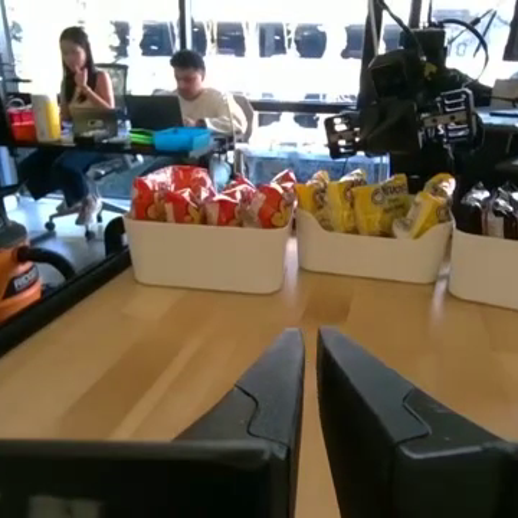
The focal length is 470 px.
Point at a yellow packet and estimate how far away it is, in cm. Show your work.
Location: (382, 200)
Edges: (354, 209), (408, 203)
Size in the image = √((408 − 354)² + (209 − 203)²) = 54 px
Actual size ≈ 6.6 cm
Distance = focal length × actual size / size in the image = 470 × 6.6 / 54 = 57.4 cm
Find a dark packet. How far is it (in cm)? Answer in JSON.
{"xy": [468, 209], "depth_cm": 53.5}
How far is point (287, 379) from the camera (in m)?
0.08
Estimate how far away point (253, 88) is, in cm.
293.0
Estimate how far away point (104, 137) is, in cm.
216.4
